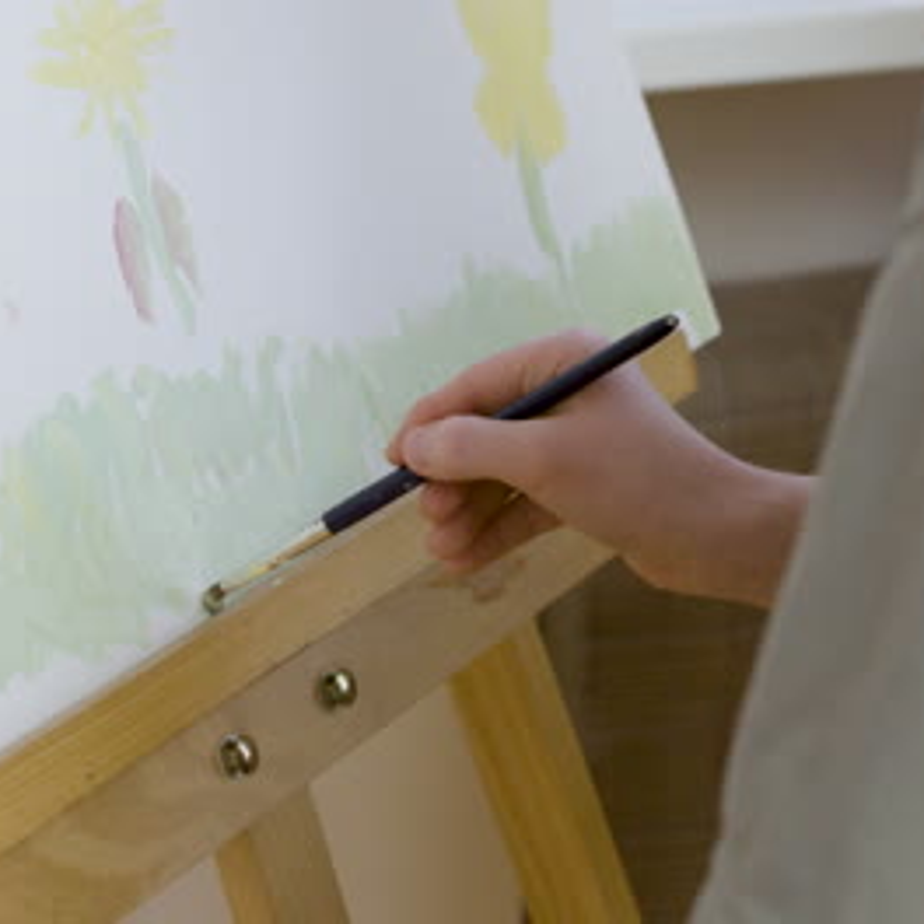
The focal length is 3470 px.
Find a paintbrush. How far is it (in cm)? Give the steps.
Location: (411, 477)
Edge pixels: (204, 603), (677, 320)
Span in pixels = √((677 - 204)² + (603 - 320)²) = 551 px
Actual span ≈ 18.5 cm
Distance from the camera = focal length · actual span / span in pixels = 3470 · 18.5 / 551 = 116.5 cm
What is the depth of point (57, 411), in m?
1.105
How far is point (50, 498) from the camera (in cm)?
109.7
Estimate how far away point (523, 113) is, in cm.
136.2
